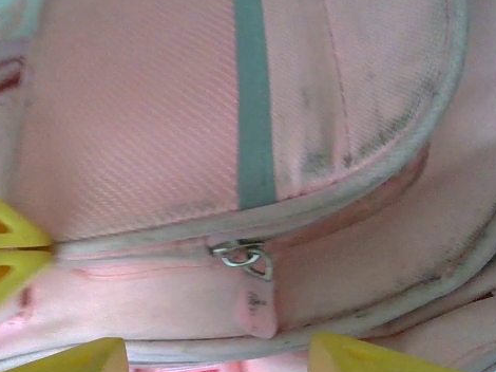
Q: which way should the gripper go, right or left, to line up with the grey reflective strip located at (255,183)?
A: Right
Q: With respect to the bag located at (267,146), what is the relative position of the grey reflective strip located at (255,183) along the camera's left/right, up/down and forward/back axes? Give it in meters.
A: Left 0.003 m / down 0.010 m / back 0.002 m
